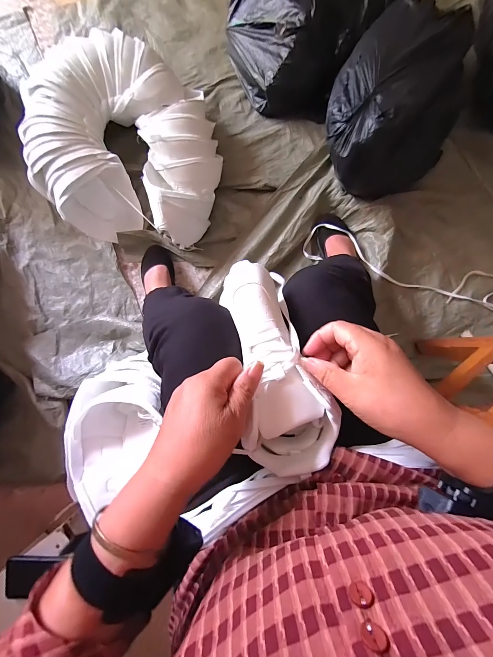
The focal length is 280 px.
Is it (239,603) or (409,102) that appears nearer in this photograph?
(239,603)

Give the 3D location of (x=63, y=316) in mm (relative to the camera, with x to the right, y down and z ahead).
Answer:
(-527, -35, 819)

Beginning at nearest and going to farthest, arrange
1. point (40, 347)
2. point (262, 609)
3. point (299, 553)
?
point (262, 609), point (299, 553), point (40, 347)

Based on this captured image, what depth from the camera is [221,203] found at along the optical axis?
810 mm

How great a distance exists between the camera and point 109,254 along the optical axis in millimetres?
820

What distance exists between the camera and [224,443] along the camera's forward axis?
9.27 inches

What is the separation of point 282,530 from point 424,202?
919mm

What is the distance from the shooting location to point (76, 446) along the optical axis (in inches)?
18.17

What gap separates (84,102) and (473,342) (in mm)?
1054

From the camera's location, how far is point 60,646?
0.588ft

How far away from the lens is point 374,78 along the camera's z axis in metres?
0.595

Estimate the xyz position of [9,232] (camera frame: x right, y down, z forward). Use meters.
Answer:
(-0.701, -0.284, 0.840)

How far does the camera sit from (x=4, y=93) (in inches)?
33.26

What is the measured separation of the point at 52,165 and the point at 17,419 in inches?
26.72

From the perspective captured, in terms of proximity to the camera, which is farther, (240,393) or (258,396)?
(258,396)

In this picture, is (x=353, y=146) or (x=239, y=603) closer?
(x=239, y=603)

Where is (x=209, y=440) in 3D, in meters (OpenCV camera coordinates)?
(-0.030, 0.090, 0.229)

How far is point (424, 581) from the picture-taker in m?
0.164

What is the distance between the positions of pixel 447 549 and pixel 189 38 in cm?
125.9

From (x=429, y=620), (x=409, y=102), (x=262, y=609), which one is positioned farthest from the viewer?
(x=409, y=102)

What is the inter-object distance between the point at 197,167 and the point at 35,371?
0.705 meters

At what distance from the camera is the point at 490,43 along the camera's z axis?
75.6 cm

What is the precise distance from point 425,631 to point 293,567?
0.249 ft
